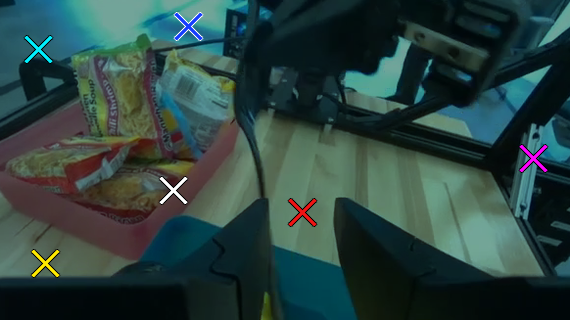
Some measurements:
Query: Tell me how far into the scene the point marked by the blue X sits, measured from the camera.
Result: About 3093 millimeters from the camera.
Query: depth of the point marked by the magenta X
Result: Estimated at 509 millimeters.
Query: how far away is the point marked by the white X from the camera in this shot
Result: It's roughly 313 millimeters from the lens.
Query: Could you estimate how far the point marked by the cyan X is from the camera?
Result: 2281 millimeters from the camera.
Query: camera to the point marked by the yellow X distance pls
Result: 294 millimeters from the camera.
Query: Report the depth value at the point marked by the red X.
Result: That's 414 millimeters.
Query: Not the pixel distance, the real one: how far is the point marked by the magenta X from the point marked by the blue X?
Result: The distance is about 3199 millimeters.
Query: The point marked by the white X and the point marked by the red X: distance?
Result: About 171 millimeters, straight-line.
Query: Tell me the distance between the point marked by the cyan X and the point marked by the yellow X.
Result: I'd say 2714 millimeters.
